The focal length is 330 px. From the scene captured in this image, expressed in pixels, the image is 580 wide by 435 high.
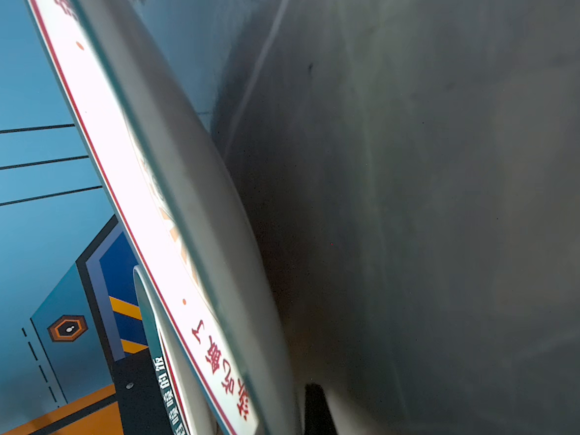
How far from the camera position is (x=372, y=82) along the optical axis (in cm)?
6.2

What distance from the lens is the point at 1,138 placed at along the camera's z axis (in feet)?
1.121

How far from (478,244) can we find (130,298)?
53.3 cm

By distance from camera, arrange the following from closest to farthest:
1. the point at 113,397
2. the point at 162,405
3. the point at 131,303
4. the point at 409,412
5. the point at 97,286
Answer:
the point at 409,412 < the point at 162,405 < the point at 113,397 < the point at 97,286 < the point at 131,303

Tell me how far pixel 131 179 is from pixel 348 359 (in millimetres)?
145

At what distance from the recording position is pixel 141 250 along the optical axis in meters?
0.201

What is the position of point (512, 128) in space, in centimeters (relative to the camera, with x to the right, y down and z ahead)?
(3.0, -1.1, 4.4)

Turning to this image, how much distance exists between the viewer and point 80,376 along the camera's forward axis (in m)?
0.514

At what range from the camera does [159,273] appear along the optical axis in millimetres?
197

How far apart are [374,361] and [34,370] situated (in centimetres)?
56.4

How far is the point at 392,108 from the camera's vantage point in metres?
0.060

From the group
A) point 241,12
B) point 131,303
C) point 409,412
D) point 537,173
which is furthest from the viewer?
point 131,303

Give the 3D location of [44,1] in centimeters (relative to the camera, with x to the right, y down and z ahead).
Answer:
(-8.2, -6.7, 11.1)

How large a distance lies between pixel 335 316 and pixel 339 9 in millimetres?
69

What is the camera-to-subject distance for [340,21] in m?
0.065

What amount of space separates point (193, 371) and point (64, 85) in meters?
0.169

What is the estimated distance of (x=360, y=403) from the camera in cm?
9.0

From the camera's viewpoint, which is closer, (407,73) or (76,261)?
(407,73)

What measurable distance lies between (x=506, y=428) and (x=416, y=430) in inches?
0.89

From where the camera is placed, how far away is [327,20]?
0.068 m

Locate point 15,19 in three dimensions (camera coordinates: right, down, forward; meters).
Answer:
(-0.253, -0.172, 0.310)

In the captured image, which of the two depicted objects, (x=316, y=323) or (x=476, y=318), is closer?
(x=476, y=318)

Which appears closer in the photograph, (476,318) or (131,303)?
(476,318)
